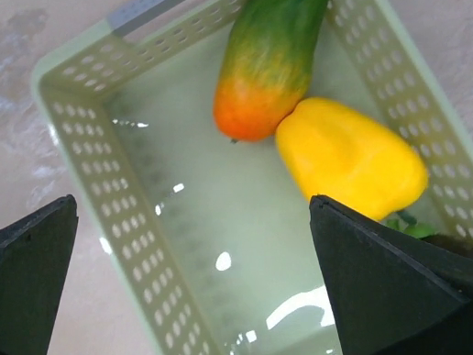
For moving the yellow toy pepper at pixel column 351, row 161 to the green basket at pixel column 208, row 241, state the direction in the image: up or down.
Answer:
down
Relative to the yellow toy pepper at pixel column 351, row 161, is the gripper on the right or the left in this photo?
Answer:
left
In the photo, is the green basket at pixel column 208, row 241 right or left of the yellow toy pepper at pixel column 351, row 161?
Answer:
left
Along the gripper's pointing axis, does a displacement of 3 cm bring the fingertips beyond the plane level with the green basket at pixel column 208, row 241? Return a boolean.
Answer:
False
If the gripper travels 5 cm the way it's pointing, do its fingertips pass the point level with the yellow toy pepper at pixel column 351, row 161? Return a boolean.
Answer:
False
